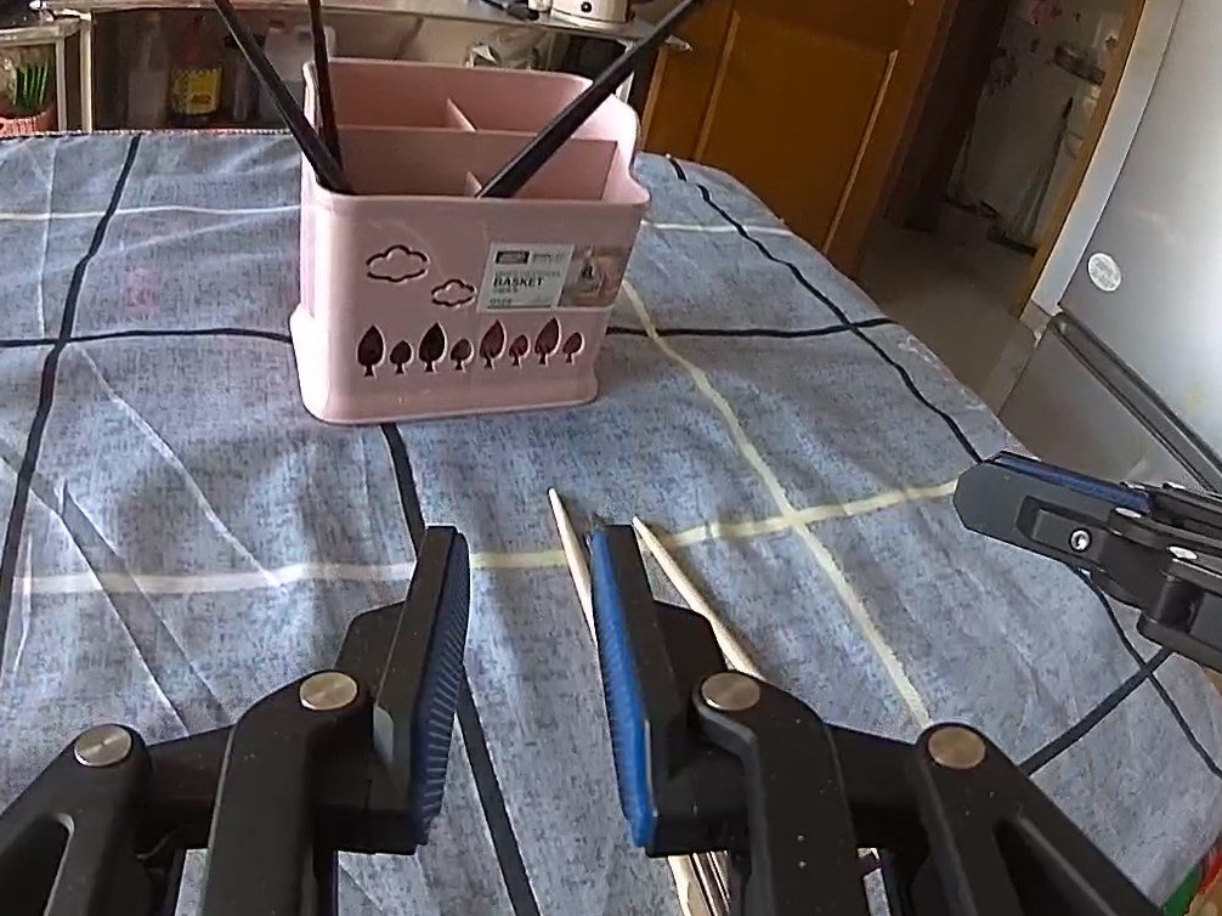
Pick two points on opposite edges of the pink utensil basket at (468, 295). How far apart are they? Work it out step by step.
Real span ≈ 17.4 cm
Opposite edges: (460, 415), (481, 67)
Apparent span = √((481 - 460)² + (415 - 67)²) = 349 px
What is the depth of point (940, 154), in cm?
293.2
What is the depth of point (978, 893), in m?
0.043
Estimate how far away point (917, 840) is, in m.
0.057
